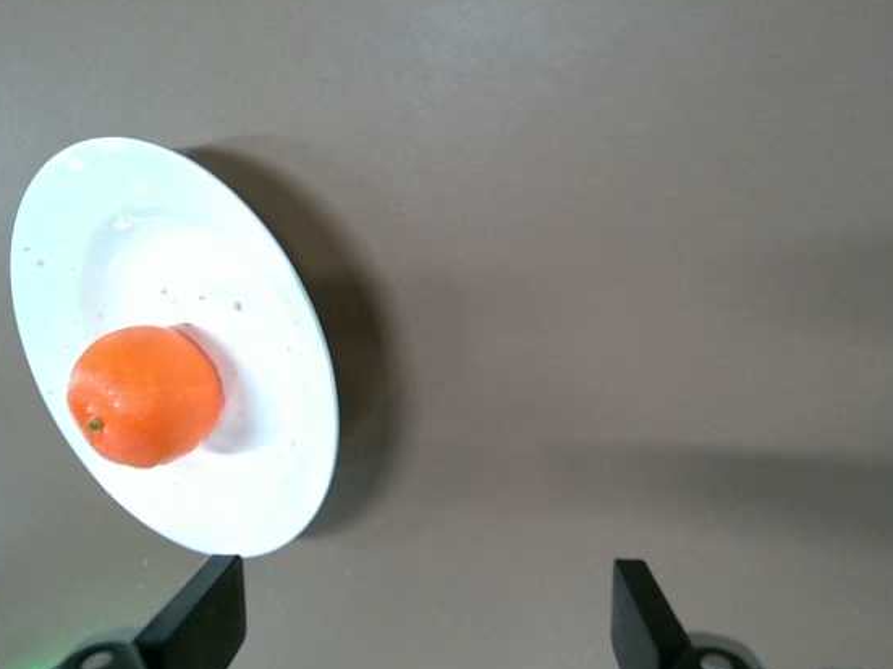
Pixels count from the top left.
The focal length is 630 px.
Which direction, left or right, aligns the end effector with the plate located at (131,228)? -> left
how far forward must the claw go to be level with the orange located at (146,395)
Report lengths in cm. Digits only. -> 15.2
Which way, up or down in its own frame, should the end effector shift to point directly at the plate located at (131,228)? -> up
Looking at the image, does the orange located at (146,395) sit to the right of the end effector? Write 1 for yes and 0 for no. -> 0
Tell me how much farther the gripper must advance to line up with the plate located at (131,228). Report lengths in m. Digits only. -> 0.185
